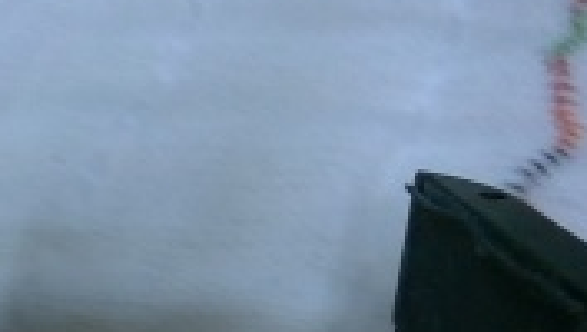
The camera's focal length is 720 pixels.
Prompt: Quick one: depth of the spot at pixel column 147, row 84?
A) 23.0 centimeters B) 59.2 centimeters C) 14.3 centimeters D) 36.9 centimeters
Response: C

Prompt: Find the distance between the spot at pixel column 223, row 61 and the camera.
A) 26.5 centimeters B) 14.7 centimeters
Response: B

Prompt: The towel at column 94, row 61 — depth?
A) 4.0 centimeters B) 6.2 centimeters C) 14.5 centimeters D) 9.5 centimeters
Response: C

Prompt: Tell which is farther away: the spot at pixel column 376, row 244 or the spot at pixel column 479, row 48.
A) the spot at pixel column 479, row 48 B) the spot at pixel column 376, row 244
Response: A

